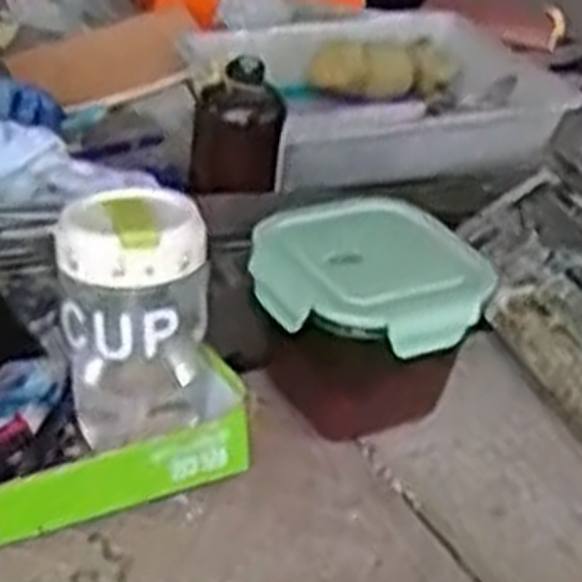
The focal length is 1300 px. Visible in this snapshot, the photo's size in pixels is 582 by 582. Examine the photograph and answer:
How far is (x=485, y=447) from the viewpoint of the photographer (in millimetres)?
828

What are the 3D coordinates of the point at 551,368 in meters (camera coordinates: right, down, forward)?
(0.171, 0.051, 0.866)

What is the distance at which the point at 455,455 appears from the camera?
819mm

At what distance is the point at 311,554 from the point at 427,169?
0.465m

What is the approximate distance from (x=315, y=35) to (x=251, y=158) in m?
0.292

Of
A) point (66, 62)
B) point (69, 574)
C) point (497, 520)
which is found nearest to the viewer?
point (69, 574)

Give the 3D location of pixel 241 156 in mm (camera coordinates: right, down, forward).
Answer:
(-39, -106, 1018)

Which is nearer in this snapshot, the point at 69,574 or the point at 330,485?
the point at 69,574

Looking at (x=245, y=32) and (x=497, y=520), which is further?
(x=245, y=32)

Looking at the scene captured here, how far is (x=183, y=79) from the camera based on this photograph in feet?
4.103

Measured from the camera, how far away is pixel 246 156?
102.1 cm

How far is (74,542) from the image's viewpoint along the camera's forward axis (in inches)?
28.42

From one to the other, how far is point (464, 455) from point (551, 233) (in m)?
0.201

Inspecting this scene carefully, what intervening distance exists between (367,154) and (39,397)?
0.450m

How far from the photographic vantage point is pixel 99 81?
1296mm

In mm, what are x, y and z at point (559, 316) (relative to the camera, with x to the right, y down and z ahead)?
(181, 17, 884)

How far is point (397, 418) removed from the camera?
2.734 ft

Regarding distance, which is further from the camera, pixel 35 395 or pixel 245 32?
pixel 245 32

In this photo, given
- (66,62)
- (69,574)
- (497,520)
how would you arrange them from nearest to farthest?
(69,574) < (497,520) < (66,62)

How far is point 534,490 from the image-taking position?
0.803 m

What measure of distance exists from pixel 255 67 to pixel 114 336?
35.1 cm

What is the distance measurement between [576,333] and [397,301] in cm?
16.4

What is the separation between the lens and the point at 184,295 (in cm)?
71.1
